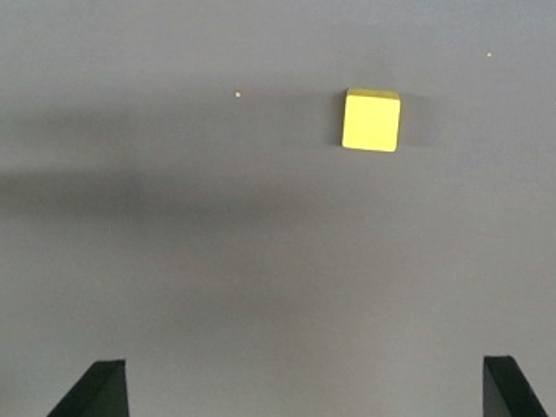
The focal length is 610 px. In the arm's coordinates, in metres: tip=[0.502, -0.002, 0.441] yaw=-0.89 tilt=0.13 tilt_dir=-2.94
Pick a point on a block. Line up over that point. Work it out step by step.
Block: pixel (370, 108)
Going straight down, the gripper lands at: (354, 116)
Offset right in the picture: about 0.016 m
Offset up in the picture: about 0.007 m
Picture right, in the arm's axes = (cos(yaw), sin(yaw)) = (cos(-0.89), sin(-0.89)) = (0.629, -0.777)
Picture up, in the arm's axes = (-sin(yaw), cos(yaw)) = (0.777, 0.629)
Move = offset right * picture right + offset up * picture up = 0.016 * (0.629, -0.777) + 0.007 * (0.777, 0.629) = (0.016, -0.008) m
Goal = tip + move = (0.502, -0.002) + (0.016, -0.008) = (0.518, -0.010) m
Length of the move = sqrt(0.016^2 + (-0.008)^2) = 0.018 m
Lined up already (within 0.02 m)? 0.018 < 0.02, so yes
